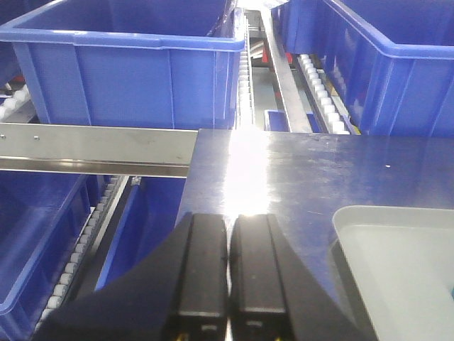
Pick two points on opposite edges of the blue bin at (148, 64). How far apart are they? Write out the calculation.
Real span ≈ 31.8 cm
Opposite edges: (20, 64), (238, 64)
Span in pixels = 238 − 20 = 218 px
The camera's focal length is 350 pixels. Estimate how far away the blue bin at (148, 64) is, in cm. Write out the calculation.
Distance from the camera = focal length × real span / span in pixels = 350 × 31.8 / 218 = 51.1 cm
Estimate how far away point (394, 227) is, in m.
0.341
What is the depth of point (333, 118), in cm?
64.6
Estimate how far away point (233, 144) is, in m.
0.501
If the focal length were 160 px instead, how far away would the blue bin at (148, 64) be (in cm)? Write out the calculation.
Distance from the camera = focal length × real span / span in pixels = 160 × 31.8 / 218 = 23.3 cm
